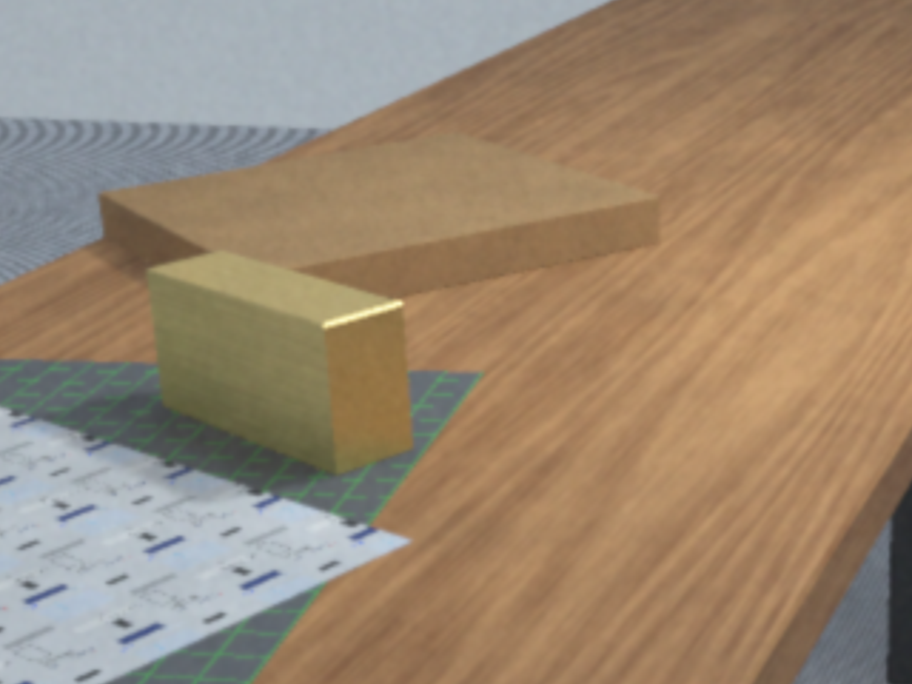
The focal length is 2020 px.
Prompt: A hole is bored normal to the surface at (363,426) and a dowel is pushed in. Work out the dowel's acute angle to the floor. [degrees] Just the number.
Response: 0

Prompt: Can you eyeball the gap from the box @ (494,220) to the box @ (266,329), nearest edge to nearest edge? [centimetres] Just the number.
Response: 9.5

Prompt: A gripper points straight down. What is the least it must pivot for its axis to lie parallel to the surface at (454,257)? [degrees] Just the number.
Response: 0

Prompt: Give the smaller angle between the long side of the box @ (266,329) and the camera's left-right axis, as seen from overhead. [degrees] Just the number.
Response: 50

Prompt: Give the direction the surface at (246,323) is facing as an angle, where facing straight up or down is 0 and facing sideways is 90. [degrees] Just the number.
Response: 90

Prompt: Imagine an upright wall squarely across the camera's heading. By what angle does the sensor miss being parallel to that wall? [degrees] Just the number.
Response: 17

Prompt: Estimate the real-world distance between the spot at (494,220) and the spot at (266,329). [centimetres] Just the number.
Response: 29.5

